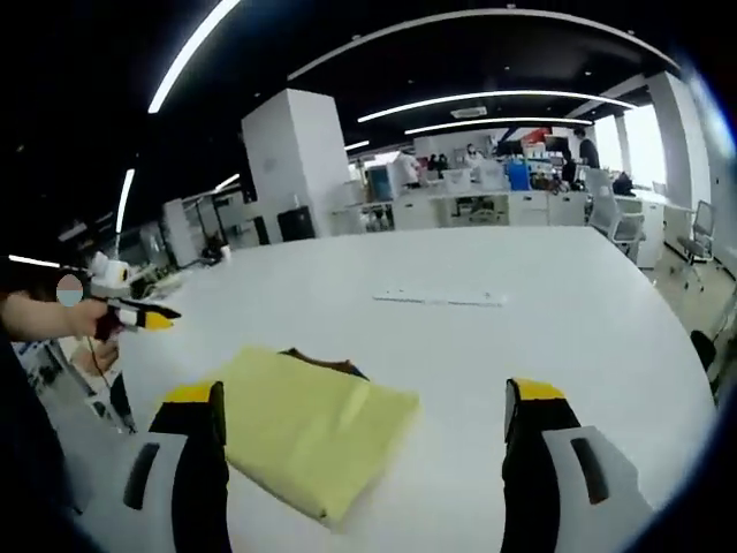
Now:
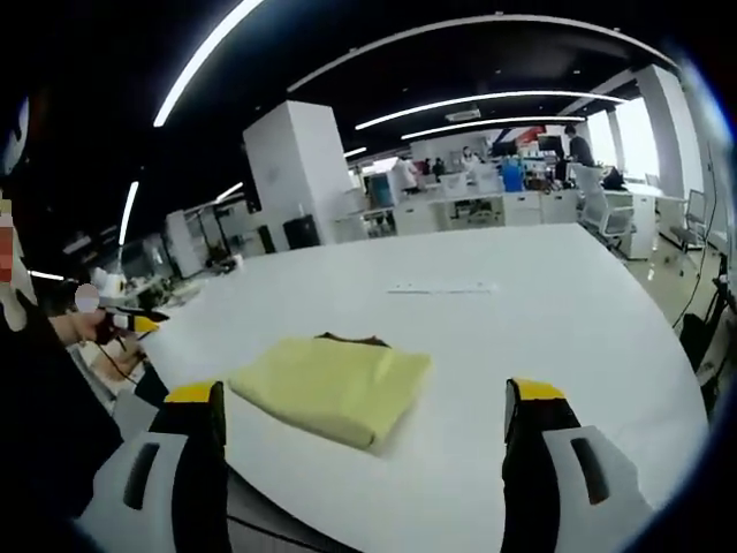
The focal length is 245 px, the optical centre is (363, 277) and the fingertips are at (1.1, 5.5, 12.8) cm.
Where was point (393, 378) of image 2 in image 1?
[366, 421]
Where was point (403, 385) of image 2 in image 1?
[379, 436]
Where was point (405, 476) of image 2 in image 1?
out of view
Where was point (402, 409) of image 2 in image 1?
[372, 475]
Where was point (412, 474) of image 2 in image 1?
out of view
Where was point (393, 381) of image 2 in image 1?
[366, 426]
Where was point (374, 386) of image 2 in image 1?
[340, 432]
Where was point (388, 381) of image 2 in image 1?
[359, 425]
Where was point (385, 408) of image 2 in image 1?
[348, 472]
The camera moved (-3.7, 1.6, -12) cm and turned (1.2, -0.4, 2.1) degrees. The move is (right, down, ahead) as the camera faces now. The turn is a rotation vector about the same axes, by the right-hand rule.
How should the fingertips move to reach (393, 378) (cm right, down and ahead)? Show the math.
In image 1: (366, 421)
Lens distortion: too large to triangulate
Depth ≈ 36.4 cm
Right of the camera ≈ 4.7 cm
Down from the camera ≈ 16.2 cm
From the fingertips = (right, down, depth) - fingertips = (4.7, 16.2, 36.4) - (1.1, 5.5, 12.8) = (3.6, 10.7, 23.6) cm
Between the fingers? no
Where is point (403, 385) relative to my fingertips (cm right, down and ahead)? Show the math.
In image 1: (379, 436)
Lens distortion: too large to triangulate
Depth ≈ 34.6 cm
Right of the camera ≈ 6.1 cm
Down from the camera ≈ 16.6 cm
From the fingertips = (right, down, depth) - fingertips = (6.1, 16.6, 34.6) - (1.1, 5.5, 12.8) = (5.0, 11.1, 21.8) cm
Between the fingers? no
